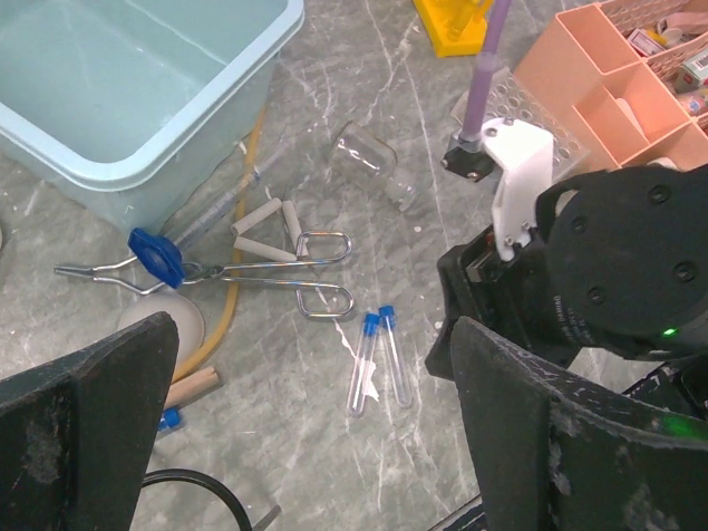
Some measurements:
How far in the gripper's pointing direction does the wooden stick at (x=192, y=386) lie beyond the fingertips? Report lengths in mm. Number only. 76
You're trying to reach the tan rubber hose at (x=233, y=298). Move left or right? left
The wooden stick at (x=192, y=386) on the left side of the tool? yes
If we only count the gripper's forward direction, how far is the tan rubber hose at (x=233, y=298) from the fingertips? Report lengths in mm. Number only. 150
